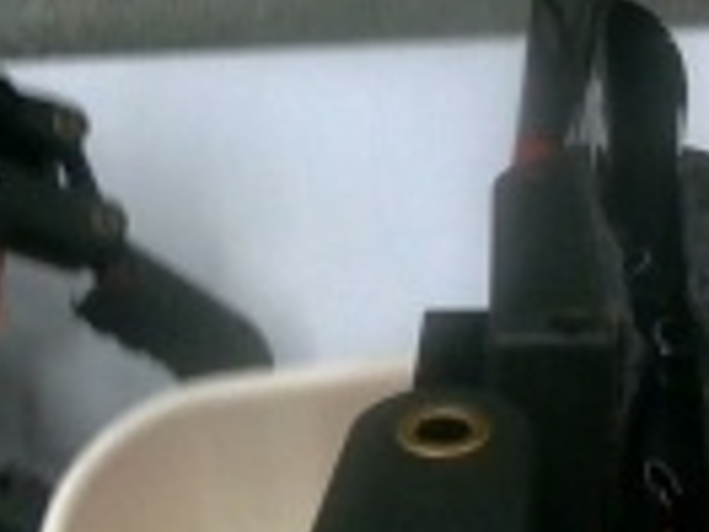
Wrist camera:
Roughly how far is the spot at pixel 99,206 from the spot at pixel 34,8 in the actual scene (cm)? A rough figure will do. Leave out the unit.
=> 99
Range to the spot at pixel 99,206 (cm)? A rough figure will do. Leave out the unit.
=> 24
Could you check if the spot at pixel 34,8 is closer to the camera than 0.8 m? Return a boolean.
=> False
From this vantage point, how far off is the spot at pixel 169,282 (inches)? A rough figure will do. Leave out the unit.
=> 10
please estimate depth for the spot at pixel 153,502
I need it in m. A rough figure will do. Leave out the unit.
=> 0.18
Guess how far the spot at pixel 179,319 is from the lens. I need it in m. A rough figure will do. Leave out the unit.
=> 0.24
